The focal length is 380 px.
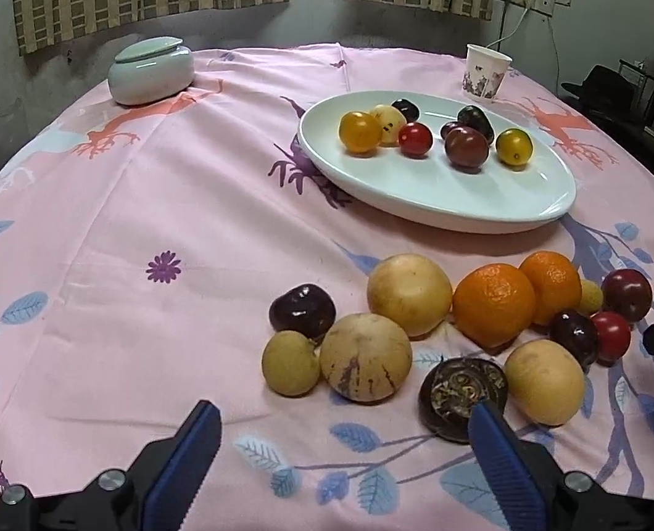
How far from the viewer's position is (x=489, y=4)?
91.0 centimetres

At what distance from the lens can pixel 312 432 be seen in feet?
0.515

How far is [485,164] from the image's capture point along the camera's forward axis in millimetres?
344

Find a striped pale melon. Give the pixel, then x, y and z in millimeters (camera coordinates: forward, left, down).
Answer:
(365, 357), at (156, -16, 38)

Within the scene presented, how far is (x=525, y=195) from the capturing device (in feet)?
1.016

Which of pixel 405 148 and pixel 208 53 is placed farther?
pixel 208 53

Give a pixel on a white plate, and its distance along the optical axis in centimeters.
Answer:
(467, 201), 29.1 centimeters

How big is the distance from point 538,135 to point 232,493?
19.91 inches

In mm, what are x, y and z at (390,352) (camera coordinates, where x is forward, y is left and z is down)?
(157, -27, 37)

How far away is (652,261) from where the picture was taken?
0.848 ft

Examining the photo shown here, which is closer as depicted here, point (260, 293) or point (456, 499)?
point (456, 499)

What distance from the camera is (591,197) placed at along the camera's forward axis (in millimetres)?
326

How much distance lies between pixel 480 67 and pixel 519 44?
0.910m

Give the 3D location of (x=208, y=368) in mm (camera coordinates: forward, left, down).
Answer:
(180, 60, 51)

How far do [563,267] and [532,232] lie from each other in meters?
0.095

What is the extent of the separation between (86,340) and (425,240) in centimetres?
23.0

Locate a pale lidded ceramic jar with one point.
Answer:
[150, 70]

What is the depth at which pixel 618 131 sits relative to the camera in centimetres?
93.1

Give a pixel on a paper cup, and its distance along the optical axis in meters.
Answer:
(485, 72), 0.481 meters

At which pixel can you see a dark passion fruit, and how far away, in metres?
(458,399), 0.151 metres

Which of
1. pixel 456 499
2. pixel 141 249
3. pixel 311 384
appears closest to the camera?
pixel 456 499

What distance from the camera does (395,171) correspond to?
318 millimetres
